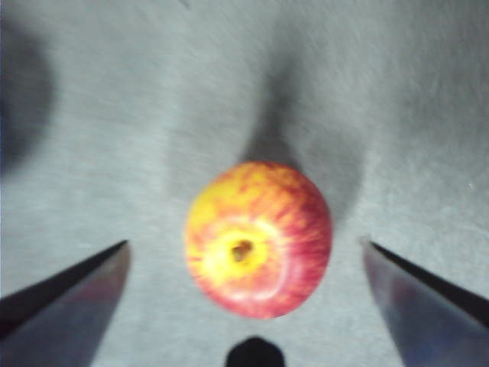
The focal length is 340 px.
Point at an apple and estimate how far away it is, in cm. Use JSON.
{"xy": [258, 229], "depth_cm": 14.4}
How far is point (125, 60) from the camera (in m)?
0.219
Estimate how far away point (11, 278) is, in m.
0.256
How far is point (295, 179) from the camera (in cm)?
15.8
